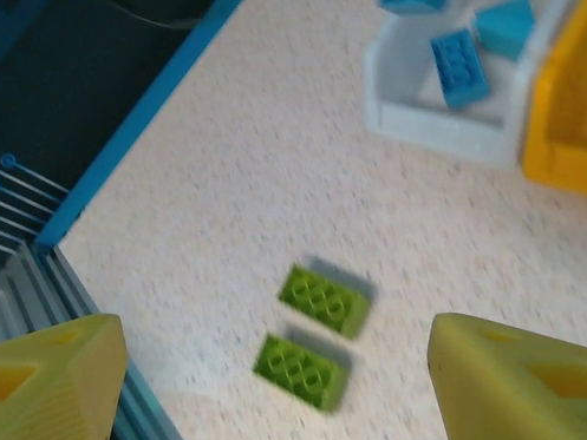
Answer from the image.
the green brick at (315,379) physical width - 31 mm.
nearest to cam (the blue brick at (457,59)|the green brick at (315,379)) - The green brick.
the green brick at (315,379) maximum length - 65 mm.
